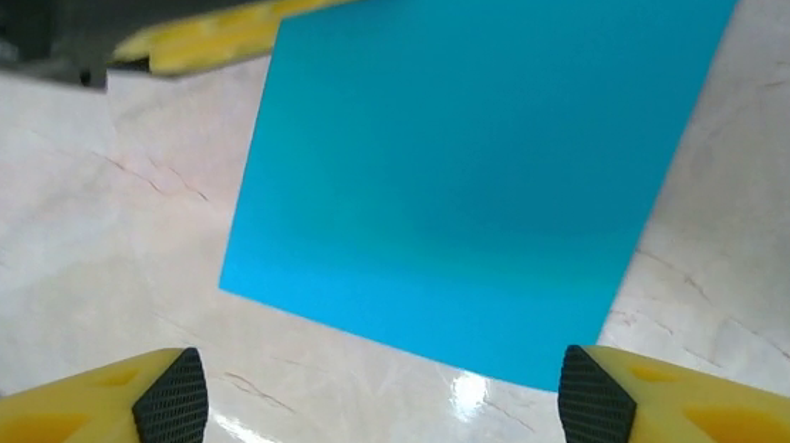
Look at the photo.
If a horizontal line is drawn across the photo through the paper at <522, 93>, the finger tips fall below it.
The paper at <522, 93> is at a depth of 0.133 metres.
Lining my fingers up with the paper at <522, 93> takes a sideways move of 0.034 metres to the right.
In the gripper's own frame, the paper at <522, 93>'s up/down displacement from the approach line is 0.029 metres up.
